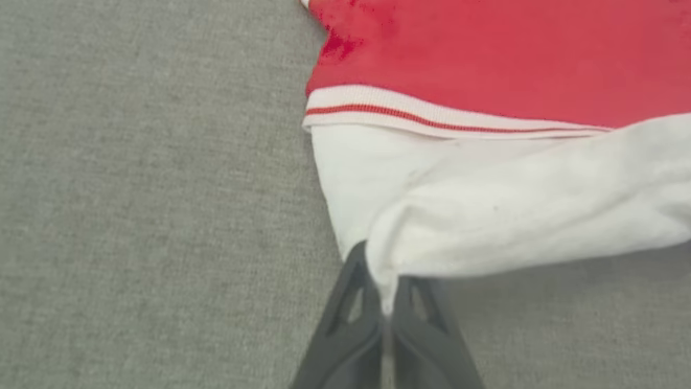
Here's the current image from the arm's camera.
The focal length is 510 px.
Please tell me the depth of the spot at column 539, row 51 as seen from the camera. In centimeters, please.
23.5 cm.
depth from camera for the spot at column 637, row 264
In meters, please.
0.182 m.
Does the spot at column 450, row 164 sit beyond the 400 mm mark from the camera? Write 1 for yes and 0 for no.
0
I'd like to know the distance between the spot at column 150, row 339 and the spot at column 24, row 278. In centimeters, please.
4.4 cm.
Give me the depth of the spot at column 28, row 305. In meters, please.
0.162 m.
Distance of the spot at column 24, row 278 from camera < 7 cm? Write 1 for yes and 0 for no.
0
